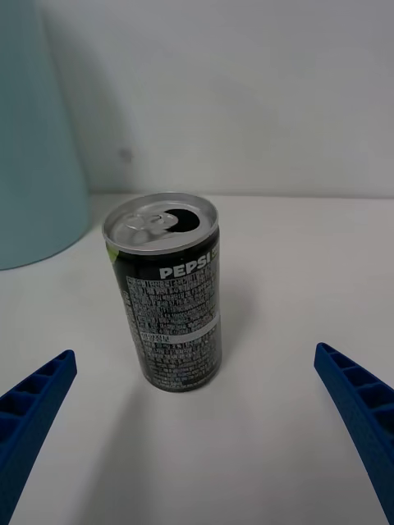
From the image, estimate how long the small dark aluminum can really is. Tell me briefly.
The overall length of the small dark aluminum can works out to 113 millimetres.

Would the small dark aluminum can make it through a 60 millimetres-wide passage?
Yes.

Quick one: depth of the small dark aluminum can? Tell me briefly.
The distance from the camera to the small dark aluminum can is 139 millimetres.

